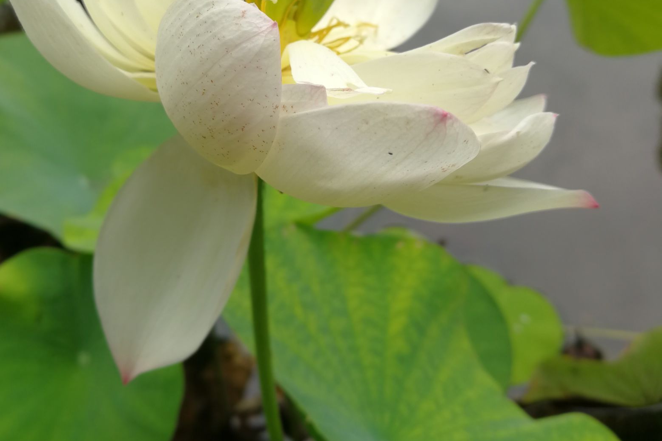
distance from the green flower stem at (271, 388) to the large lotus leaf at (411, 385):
6.0 centimeters
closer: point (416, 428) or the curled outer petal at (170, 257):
The curled outer petal at (170, 257)
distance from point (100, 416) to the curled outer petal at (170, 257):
10.7 centimeters
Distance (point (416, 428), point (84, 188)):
19.8 centimeters
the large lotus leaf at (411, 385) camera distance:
38.8 centimeters
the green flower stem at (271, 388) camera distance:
35.0 centimeters
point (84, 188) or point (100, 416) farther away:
Point (84, 188)
